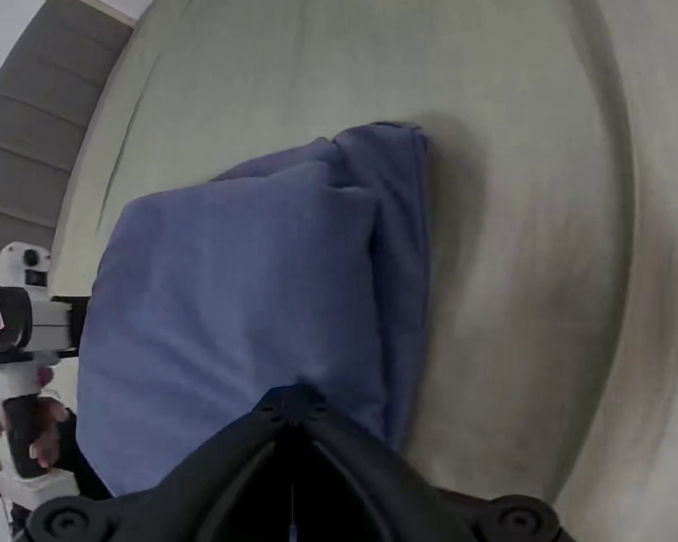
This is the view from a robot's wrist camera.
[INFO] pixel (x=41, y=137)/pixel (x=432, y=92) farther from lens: pixel (x=41, y=137)
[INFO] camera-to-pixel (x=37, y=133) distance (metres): 0.573
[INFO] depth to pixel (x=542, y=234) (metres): 0.091
